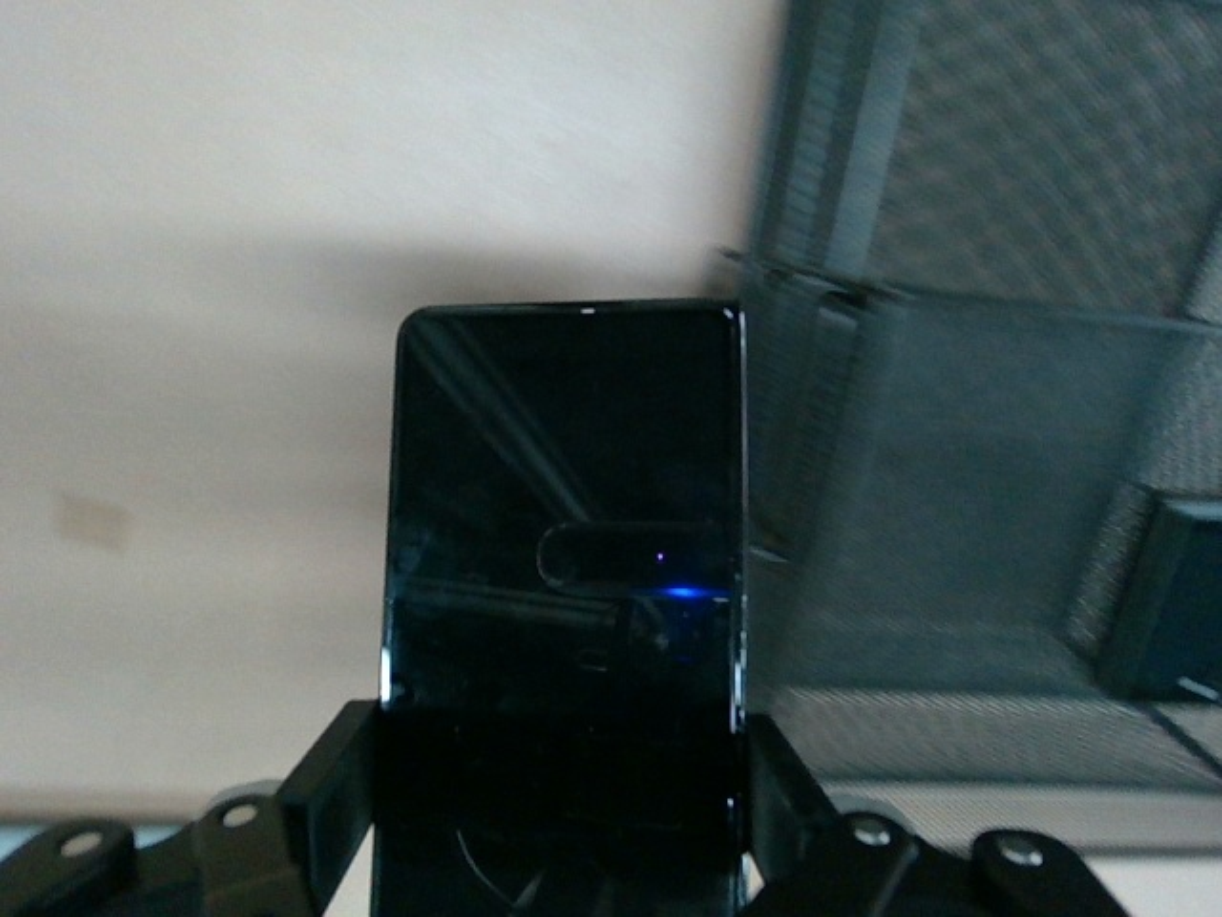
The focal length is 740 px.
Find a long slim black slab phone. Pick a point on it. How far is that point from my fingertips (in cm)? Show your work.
Where the fingertips would meet: at (567, 730), depth ≈ 16.4 cm
Long slim black slab phone: at (568, 575), depth ≈ 13.6 cm
Forward = object depth − fingertip depth = 13.6 − 16.4 = -2.8 cm
Right of the fingertips ≈ 0.2 cm
Down from the fingertips ≈ -3.9 cm
Total distance = √(forward² + right² + down²) = √((-2.8)² + 0.2² + (-3.9)²) = 4.8 cm
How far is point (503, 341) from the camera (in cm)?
14.0
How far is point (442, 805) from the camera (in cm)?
13.5
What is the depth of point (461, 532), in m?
0.139
